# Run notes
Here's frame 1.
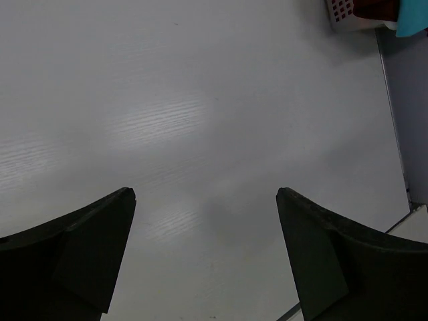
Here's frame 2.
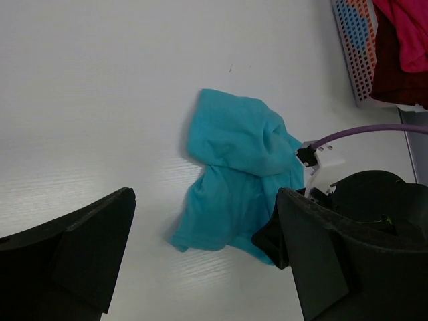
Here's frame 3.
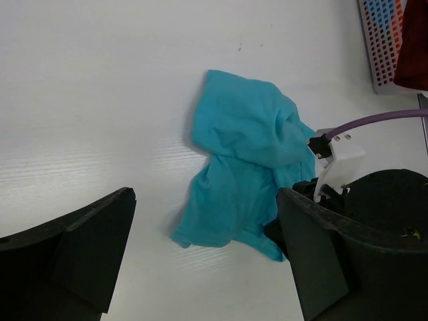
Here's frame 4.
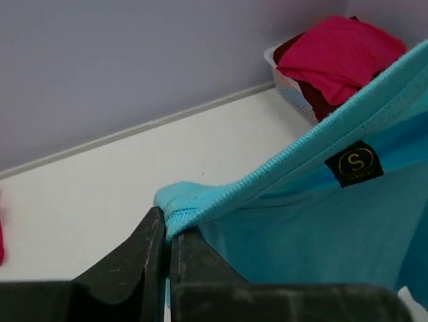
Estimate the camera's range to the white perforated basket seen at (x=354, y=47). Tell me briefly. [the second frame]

54.7 centimetres.

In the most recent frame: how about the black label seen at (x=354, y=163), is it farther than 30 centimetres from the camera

No.

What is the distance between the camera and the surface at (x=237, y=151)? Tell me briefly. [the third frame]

37.6 centimetres from the camera.

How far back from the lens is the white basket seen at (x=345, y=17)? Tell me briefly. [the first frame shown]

Roughly 44.0 centimetres.

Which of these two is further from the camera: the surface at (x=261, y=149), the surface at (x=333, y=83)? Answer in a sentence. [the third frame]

That's the surface at (x=333, y=83).

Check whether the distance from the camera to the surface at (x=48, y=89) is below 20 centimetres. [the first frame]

No.

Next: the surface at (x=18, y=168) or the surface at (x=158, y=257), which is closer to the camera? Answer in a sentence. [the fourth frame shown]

It looks like the surface at (x=158, y=257) is nearer.

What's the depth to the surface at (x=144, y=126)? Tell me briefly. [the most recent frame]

94.5 centimetres.

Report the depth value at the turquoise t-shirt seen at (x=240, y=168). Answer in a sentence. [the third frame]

That's 39.4 centimetres.

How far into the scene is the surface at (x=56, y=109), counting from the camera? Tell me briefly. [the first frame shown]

Close to 26.8 centimetres.

